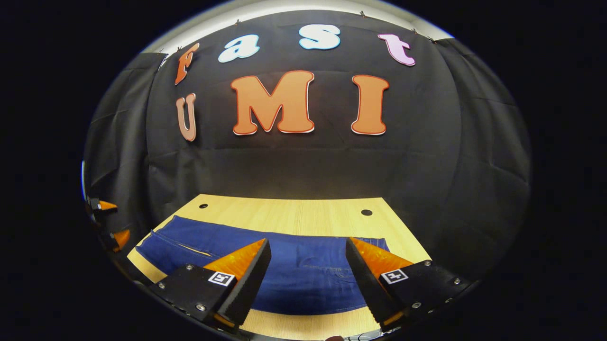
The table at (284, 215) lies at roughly sixty-five centimetres from the camera.
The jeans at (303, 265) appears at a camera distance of thirty-five centimetres.
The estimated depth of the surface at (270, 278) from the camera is thirty centimetres.
